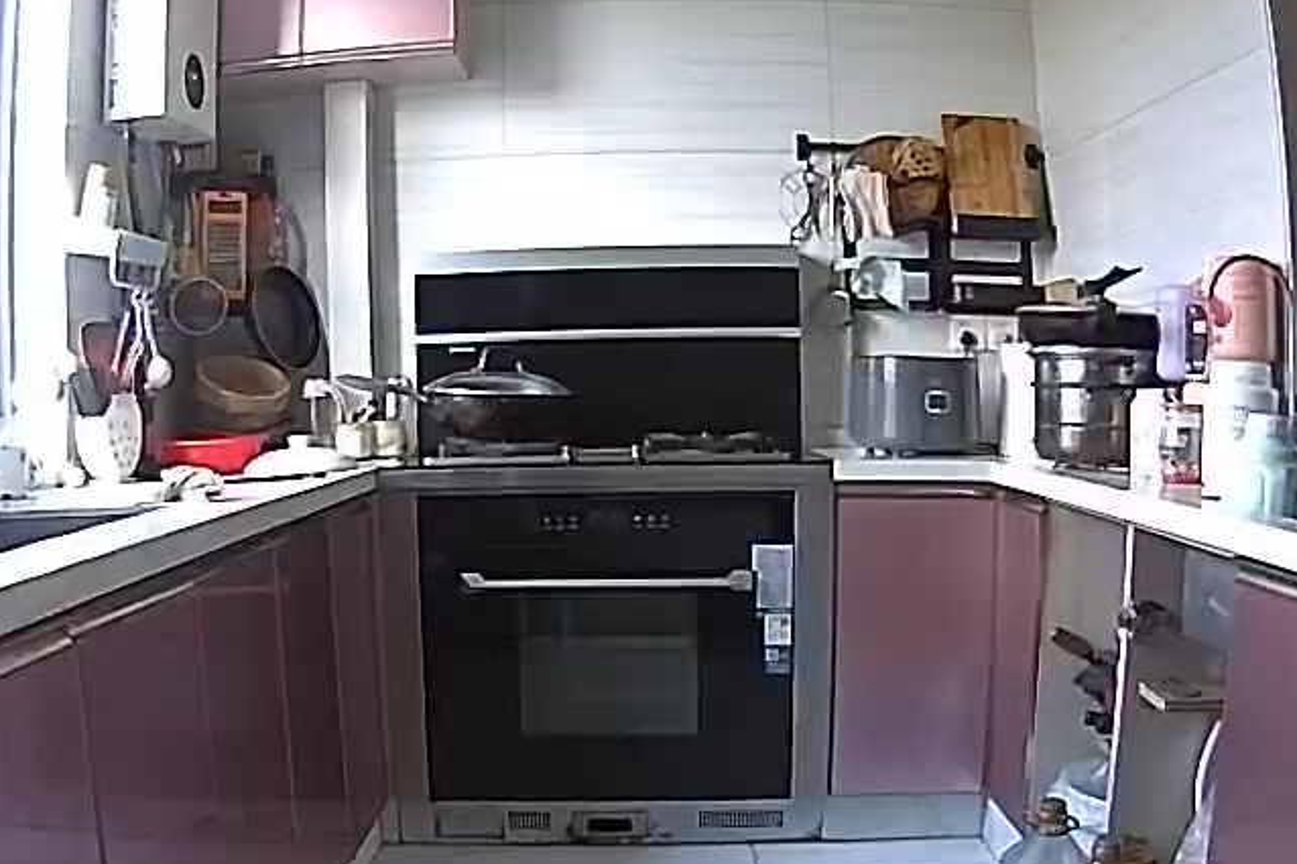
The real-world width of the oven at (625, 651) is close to 0.83 meters.
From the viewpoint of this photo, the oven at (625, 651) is 2.53 meters away.
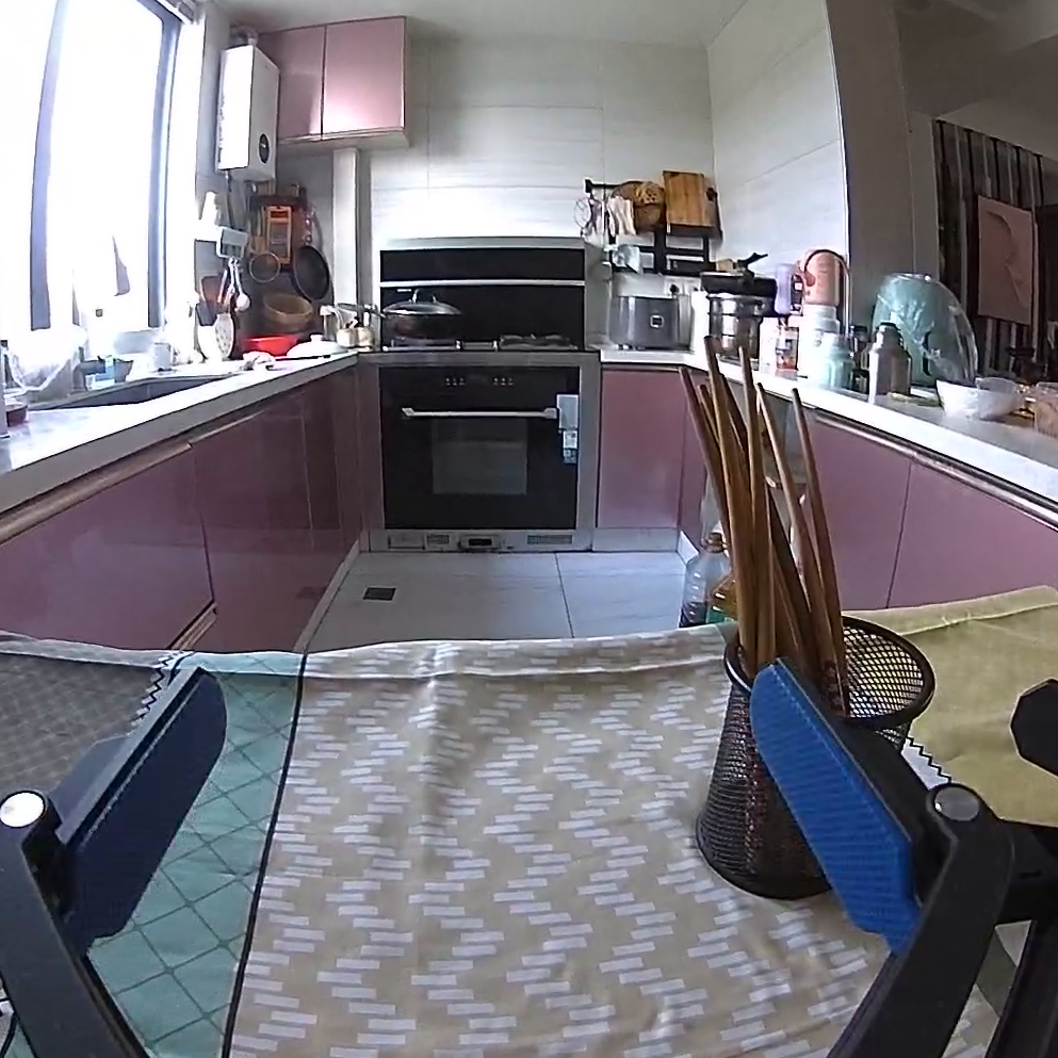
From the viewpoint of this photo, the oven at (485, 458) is 2.51 meters away.
